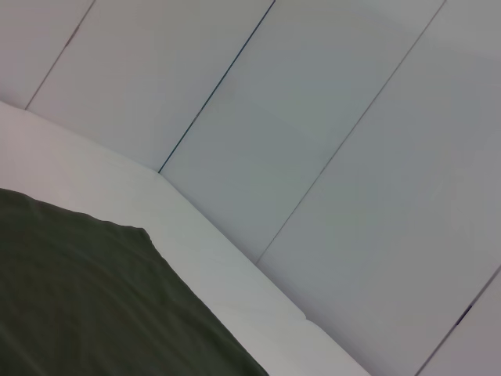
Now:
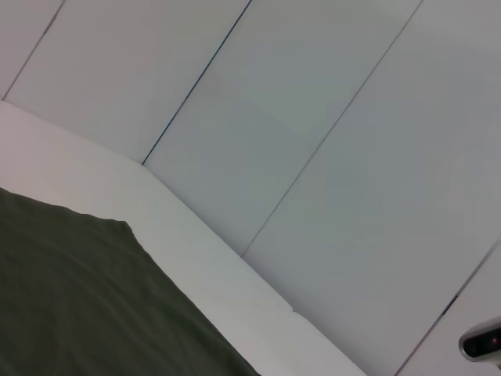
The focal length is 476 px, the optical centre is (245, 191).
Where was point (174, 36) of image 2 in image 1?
[191, 47]
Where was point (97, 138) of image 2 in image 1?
[115, 146]
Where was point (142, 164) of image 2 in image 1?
[159, 173]
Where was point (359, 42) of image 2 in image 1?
[374, 53]
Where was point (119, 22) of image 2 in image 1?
[138, 34]
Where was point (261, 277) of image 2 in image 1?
[274, 285]
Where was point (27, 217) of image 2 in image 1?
[51, 223]
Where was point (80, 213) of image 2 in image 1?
[101, 220]
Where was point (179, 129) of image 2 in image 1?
[195, 138]
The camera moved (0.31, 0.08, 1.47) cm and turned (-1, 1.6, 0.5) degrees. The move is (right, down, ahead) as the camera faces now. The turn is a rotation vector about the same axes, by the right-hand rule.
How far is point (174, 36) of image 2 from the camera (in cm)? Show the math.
Same point in image 1: (191, 47)
Lens distortion: small
Without the rotation = (191, 47) rotated by (1, -1.6, -0.5) degrees = (176, 38)
Parallax in x = 176 − 174 = 2 px, too small to triangulate
Estimated depth ≈ 112.5 cm
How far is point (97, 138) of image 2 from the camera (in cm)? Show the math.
Same point in image 1: (115, 146)
Lens distortion: small
Without the rotation = (115, 146) rotated by (1, -1.6, -0.5) degrees = (100, 138)
Parallax in x = 100 − 97 = 3 px, too small to triangulate
Estimated depth ≈ 112.8 cm
